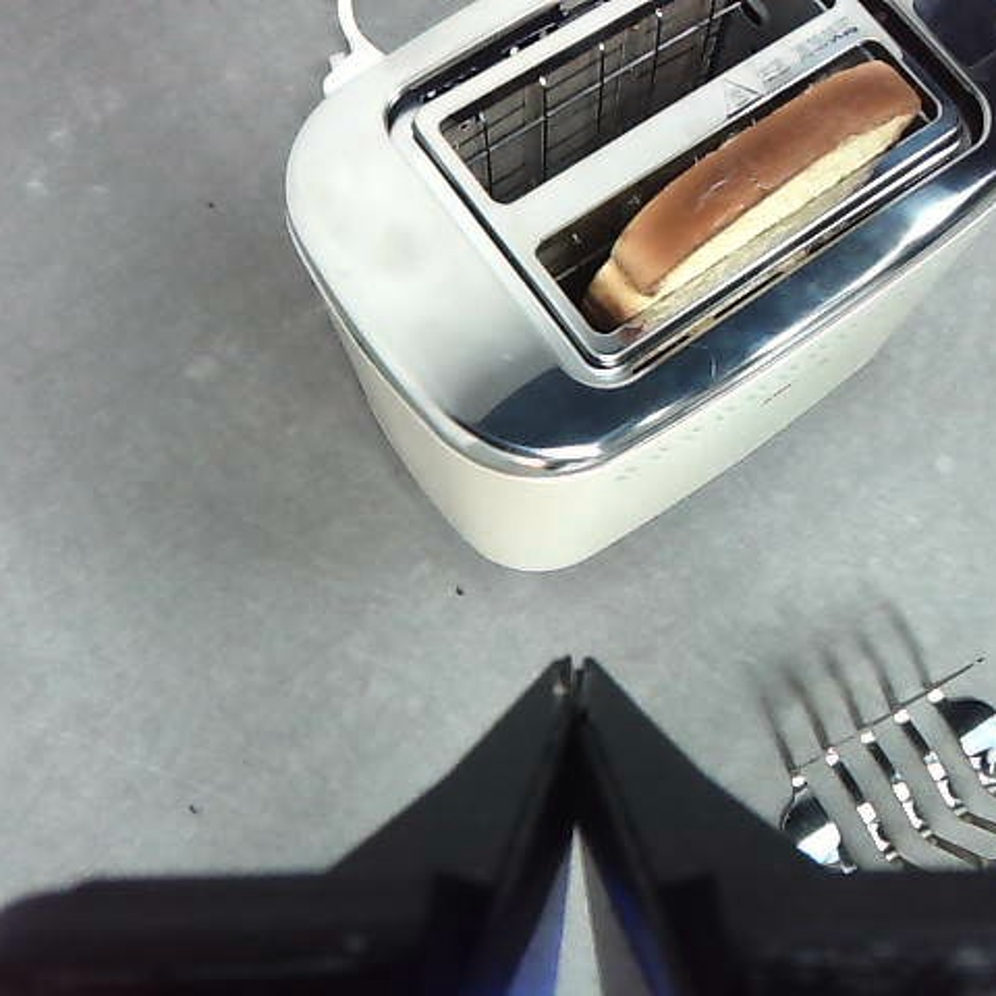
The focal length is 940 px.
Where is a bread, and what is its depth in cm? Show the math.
Position in the image: (833, 129)
Edges: (587, 293), (905, 81)
Size in the image = √((905 - 587)² + (293 - 81)²) = 382 px
Real size ≈ 10.9 cm
Depth = focal length · real size / size in the image = 940 · 10.9 / 382 = 26.8 cm
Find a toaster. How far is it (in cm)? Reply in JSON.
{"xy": [501, 384], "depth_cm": 27.5}
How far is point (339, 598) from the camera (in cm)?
44.1
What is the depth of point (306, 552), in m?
0.446
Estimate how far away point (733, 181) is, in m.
0.257
